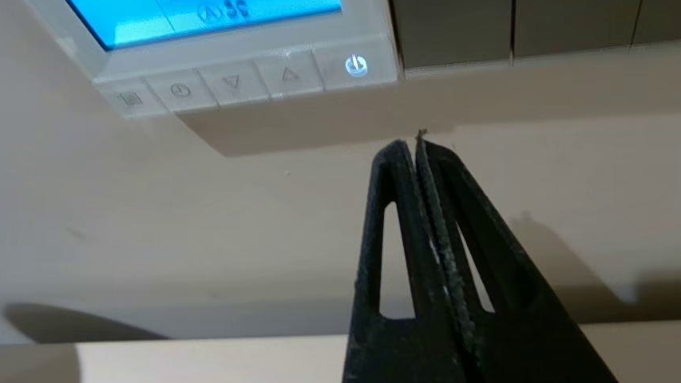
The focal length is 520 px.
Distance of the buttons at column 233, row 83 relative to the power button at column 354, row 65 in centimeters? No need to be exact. 3 cm
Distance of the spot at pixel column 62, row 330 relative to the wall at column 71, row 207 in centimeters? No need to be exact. 17 cm
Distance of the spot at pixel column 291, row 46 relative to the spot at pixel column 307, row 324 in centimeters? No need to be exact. 23 cm
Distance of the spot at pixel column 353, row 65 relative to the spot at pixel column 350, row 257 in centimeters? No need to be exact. 13 cm
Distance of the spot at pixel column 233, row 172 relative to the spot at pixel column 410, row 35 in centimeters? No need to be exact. 10 cm
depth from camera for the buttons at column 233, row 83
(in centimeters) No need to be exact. 13 cm
